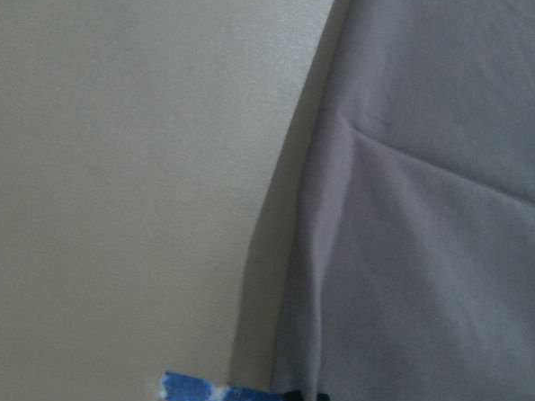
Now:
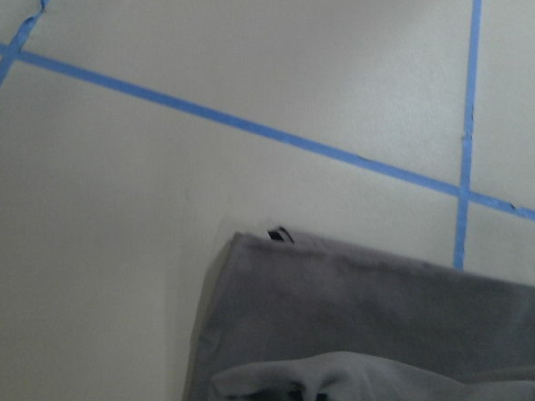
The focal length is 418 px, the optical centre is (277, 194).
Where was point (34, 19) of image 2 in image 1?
out of view
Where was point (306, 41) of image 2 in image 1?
out of view
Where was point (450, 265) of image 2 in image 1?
out of view
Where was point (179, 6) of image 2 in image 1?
out of view
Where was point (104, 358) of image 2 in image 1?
out of view
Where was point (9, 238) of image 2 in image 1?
out of view
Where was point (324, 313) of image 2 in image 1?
out of view
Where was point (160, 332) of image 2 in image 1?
out of view
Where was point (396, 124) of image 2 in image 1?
out of view
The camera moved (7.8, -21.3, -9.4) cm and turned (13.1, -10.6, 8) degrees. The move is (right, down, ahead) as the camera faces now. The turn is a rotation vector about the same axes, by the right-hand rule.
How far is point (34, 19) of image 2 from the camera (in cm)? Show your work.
In image 1: out of view, so can't triangulate
Depth by eye ≈ 35.2 cm
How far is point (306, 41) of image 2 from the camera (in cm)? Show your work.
In image 1: out of view, so can't triangulate
Depth by eye ≈ 39.5 cm
